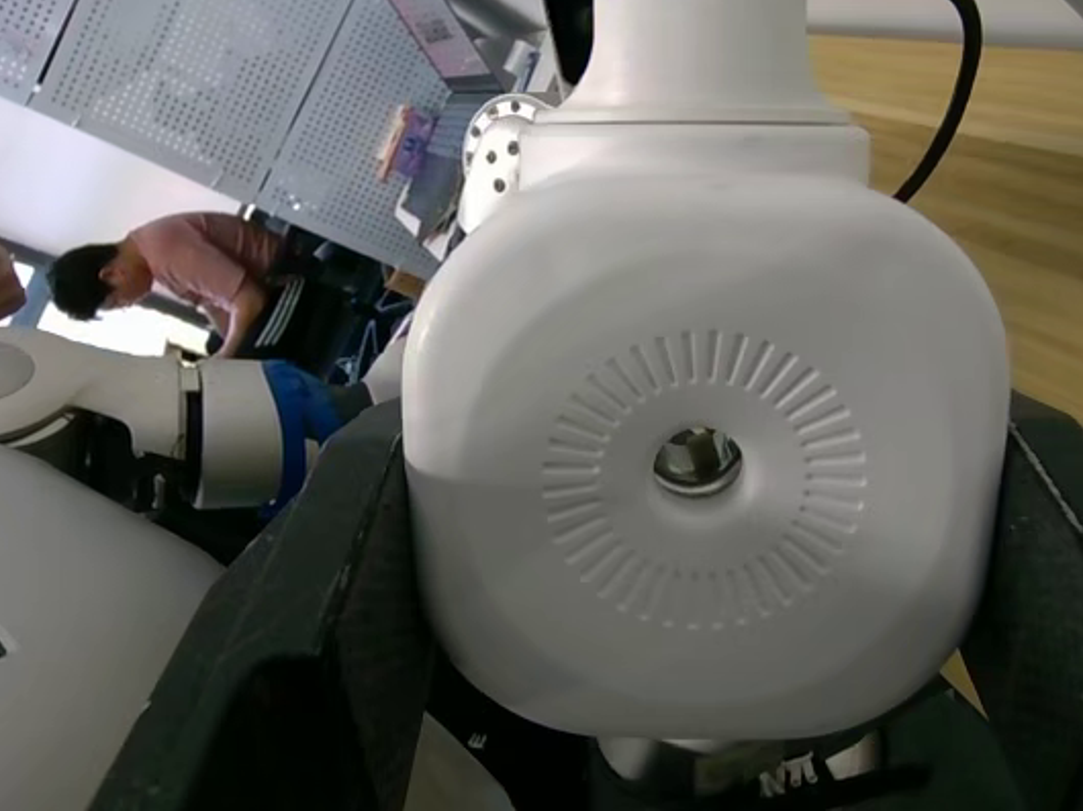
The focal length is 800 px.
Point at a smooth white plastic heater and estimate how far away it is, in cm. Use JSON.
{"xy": [705, 376], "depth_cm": 7.2}
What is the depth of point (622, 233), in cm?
6.9
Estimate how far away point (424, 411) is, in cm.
7.2
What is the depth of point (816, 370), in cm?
7.1
